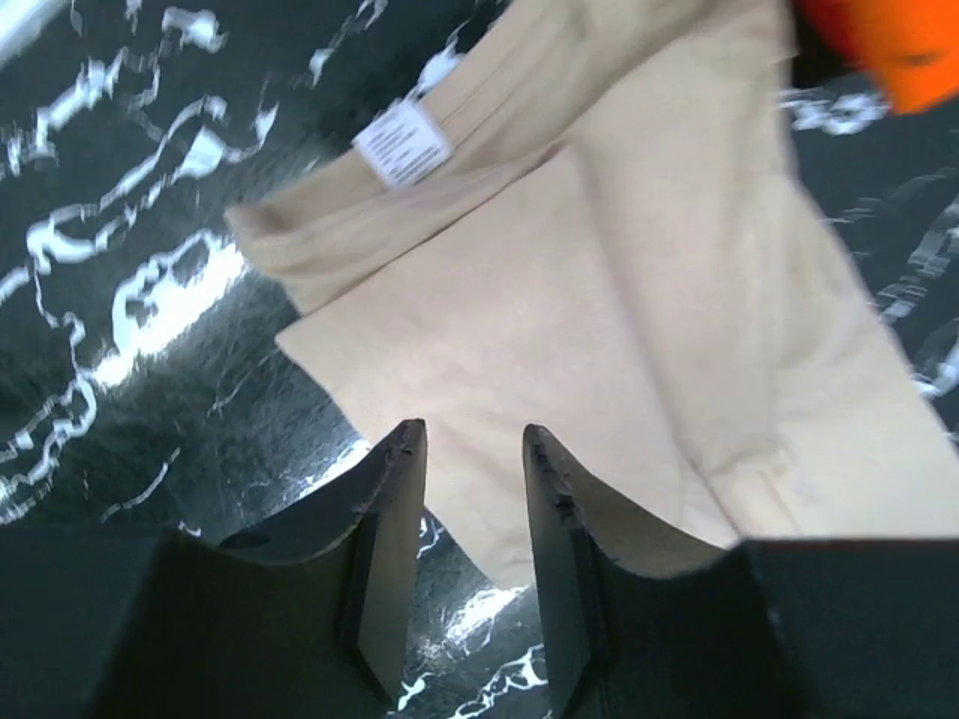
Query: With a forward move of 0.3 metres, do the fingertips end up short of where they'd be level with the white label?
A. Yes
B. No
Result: B.
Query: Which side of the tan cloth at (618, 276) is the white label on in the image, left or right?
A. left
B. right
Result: A.
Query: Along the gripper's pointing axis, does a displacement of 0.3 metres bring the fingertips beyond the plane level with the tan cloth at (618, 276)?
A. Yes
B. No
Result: A.
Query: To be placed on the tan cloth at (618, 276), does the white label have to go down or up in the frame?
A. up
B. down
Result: B.
